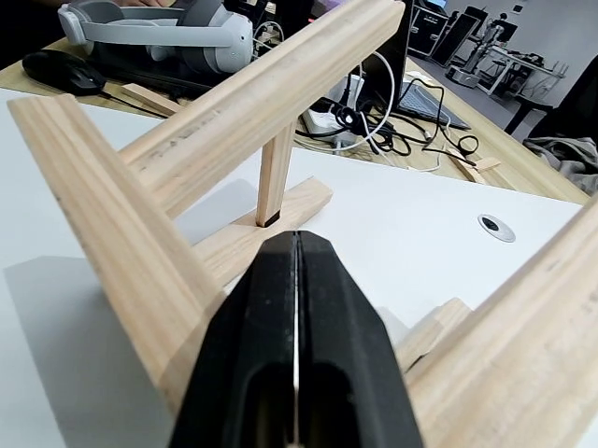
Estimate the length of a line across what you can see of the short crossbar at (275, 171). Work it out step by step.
Physical size: about 2.0 cm
Endpoints: (260, 169), (287, 174)
Size in the image = sqrt((287 - 260)^2 + (174 - 169)^2) = 27 px
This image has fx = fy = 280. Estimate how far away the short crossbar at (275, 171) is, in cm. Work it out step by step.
Distance from the camera = focal length * physical size / size in the image = 280 * 2.0 / 27 = 20.7 cm
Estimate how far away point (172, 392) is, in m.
0.070
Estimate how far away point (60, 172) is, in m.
0.100
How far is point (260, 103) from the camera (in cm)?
13.3
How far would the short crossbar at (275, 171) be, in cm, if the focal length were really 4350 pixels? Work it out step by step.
Distance from the camera = focal length * physical size / size in the image = 4350 * 2.0 / 27 = 322.2 cm
